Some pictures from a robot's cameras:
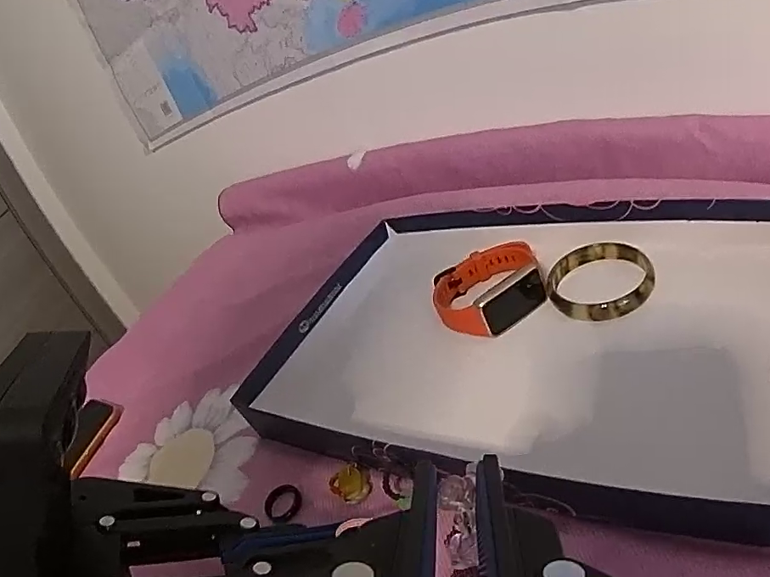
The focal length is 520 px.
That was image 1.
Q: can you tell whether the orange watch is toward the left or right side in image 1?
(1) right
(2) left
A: (1)
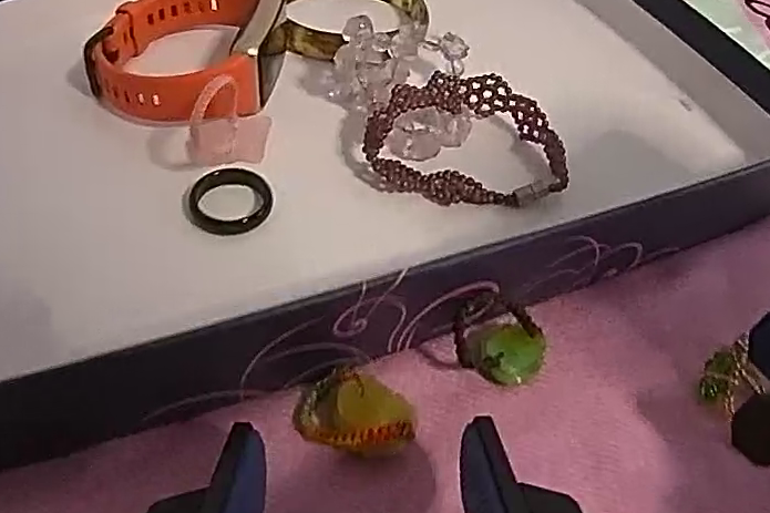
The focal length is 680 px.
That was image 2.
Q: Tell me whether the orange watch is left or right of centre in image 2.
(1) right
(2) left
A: (2)
